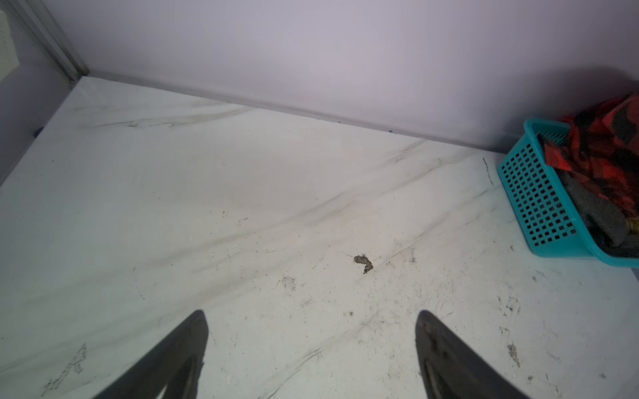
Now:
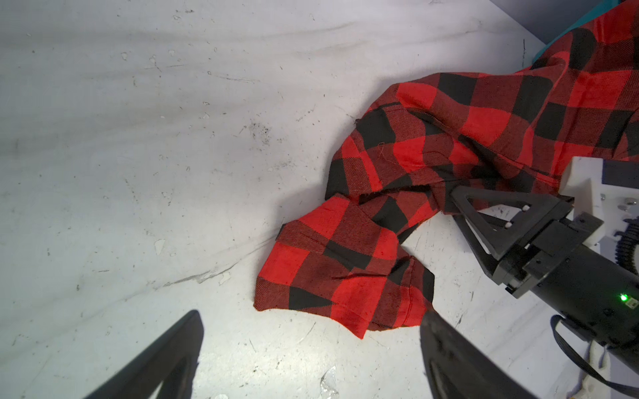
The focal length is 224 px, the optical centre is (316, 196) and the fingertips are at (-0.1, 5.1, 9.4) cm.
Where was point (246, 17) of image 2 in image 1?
[276, 211]
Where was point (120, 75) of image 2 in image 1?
[210, 266]
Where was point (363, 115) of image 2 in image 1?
[359, 253]
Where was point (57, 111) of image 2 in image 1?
[179, 295]
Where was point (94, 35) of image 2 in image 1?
[199, 247]
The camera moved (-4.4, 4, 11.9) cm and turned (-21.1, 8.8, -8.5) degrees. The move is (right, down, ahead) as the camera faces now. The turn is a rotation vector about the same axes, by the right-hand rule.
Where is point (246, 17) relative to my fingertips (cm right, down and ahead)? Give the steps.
In image 1: (276, 211)
Lens distortion: small, but non-square pixels can throw off triangulation
Depth by eye ≈ 21.6 cm
Right of the camera ≈ -6.7 cm
Down from the camera ≈ -16.2 cm
Offset = (right, down, depth) − fingertips = (-6.7, -16.2, 21.6) − (-0.1, 5.1, 9.4) = (-6.6, -21.3, 12.2) cm
Between the fingers? no
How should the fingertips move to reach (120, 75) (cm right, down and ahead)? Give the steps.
In image 1: (210, 266)
Lens distortion: small, but non-square pixels can throw off triangulation
Depth by eye ≈ 17.5 cm
Right of the camera ≈ -15.3 cm
Down from the camera ≈ -8.9 cm
Offset = (right, down, depth) − fingertips = (-15.3, -8.9, 17.5) − (-0.1, 5.1, 9.4) = (-15.2, -14.0, 8.1) cm
Between the fingers? no
